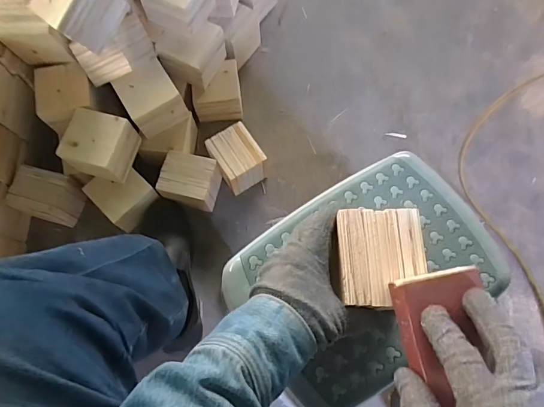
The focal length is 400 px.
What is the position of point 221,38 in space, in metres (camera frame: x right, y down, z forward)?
(-0.099, -0.322, 0.777)

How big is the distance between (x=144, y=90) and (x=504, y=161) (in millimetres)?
736

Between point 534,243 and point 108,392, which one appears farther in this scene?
point 534,243

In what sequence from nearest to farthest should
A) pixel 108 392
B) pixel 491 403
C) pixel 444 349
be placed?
pixel 491 403 → pixel 444 349 → pixel 108 392

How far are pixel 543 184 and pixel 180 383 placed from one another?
0.832 metres

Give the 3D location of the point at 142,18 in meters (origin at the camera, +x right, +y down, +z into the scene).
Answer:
(-0.249, -0.354, 0.765)

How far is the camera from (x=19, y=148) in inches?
30.83

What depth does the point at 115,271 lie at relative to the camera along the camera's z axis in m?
0.522

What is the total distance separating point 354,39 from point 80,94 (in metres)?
0.604

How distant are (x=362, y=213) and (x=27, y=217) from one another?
73.7cm

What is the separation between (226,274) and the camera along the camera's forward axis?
481mm

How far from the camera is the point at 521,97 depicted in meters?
0.881

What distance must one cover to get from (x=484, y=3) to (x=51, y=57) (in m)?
0.978

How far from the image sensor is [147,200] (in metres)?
0.776

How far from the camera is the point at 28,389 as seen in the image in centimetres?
26.9

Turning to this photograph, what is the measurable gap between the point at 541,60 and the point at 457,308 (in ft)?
2.839

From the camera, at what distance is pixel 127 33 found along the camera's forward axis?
70.8 centimetres

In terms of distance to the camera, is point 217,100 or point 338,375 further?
point 217,100

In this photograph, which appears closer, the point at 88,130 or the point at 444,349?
the point at 444,349

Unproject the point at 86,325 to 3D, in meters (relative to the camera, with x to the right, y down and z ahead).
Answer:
(-0.158, 0.105, 0.341)

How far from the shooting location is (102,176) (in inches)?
28.60

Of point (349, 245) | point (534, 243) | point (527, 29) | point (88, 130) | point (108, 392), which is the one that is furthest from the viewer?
point (527, 29)

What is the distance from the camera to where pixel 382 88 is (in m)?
0.888
